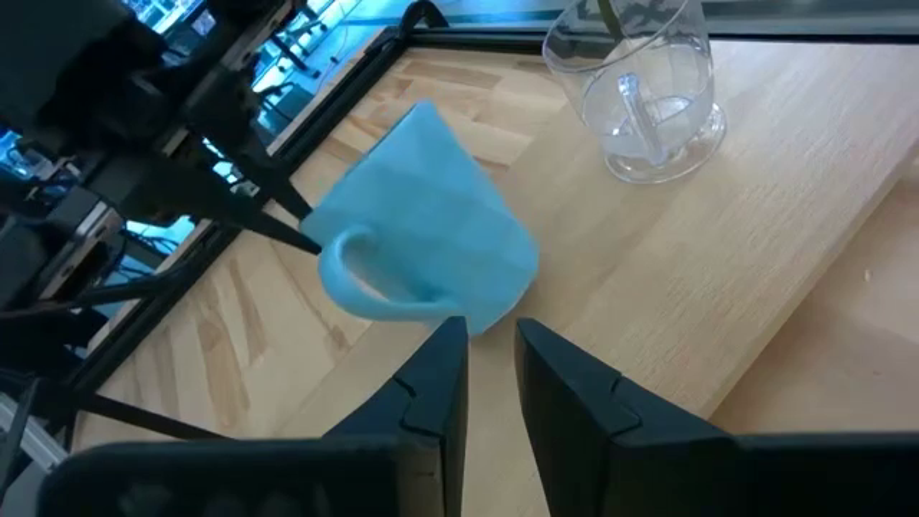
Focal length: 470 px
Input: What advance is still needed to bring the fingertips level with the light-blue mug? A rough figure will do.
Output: About 11 centimeters
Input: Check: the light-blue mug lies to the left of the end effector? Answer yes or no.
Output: Yes
